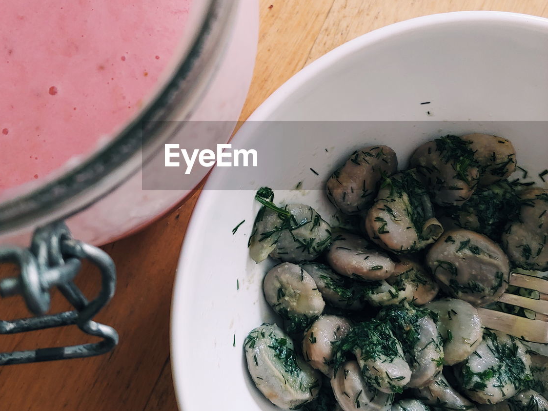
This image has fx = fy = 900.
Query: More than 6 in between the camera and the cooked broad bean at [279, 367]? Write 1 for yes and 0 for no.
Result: 1
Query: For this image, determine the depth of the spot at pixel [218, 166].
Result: In camera coordinates, the spot at pixel [218, 166] has a depth of 8.9 in.
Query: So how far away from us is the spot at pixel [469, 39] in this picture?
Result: Looking through the camera, the spot at pixel [469, 39] is about 9.5 in away.
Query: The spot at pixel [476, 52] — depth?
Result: The scene depth at the spot at pixel [476, 52] is 9.7 in.
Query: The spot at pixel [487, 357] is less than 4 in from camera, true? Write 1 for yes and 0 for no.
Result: 0
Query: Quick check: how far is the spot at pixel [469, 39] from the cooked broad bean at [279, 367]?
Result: In the real scene, the spot at pixel [469, 39] and the cooked broad bean at [279, 367] are separated by 4.1 in, point to point.
